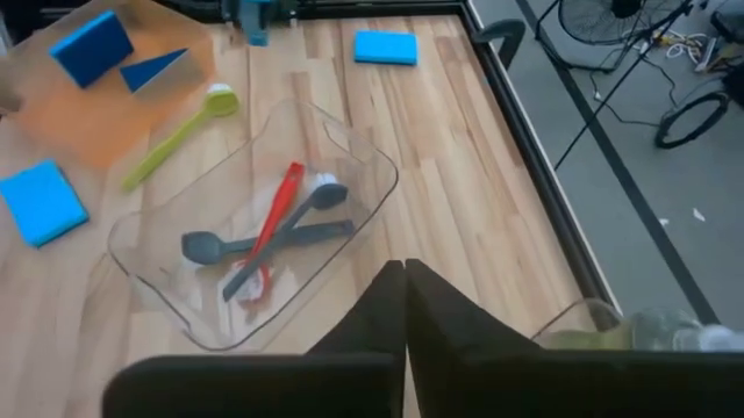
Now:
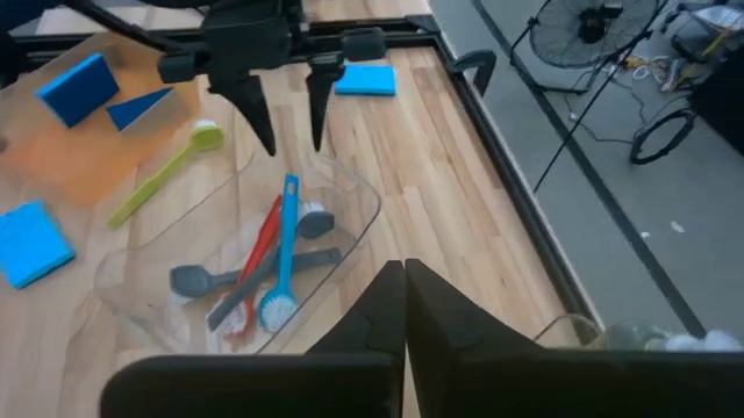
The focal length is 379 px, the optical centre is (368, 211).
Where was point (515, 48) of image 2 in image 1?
[542, 21]
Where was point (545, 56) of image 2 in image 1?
[574, 30]
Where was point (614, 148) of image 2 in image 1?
[639, 130]
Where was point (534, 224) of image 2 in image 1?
[555, 205]
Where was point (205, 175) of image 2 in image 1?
[218, 141]
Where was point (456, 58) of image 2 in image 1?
[482, 27]
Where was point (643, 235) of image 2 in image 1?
[662, 221]
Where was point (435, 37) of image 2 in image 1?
[461, 4]
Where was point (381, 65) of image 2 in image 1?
[403, 33]
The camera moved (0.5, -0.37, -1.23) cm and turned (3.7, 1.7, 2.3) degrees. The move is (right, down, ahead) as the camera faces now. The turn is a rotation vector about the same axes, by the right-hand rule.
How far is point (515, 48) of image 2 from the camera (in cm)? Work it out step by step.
Match in image 1: (542, 21)
Lens distortion: small
With the camera's turn undone = (542, 21) rotated by (-3.7, -1.7, -2.3) degrees = (517, 47)
Disparity in x = 517 - 515 = 2 px, too small to triangulate
Estimated depth ≈ 214.8 cm
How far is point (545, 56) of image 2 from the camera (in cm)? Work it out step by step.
Match in image 1: (574, 30)
Lens distortion: small
With the camera's turn undone = (574, 30) rotated by (-3.7, -1.7, -2.3) degrees = (548, 54)
Disparity in x = 548 - 545 = 3 px, too small to triangulate
Estimated depth ≈ 198.2 cm
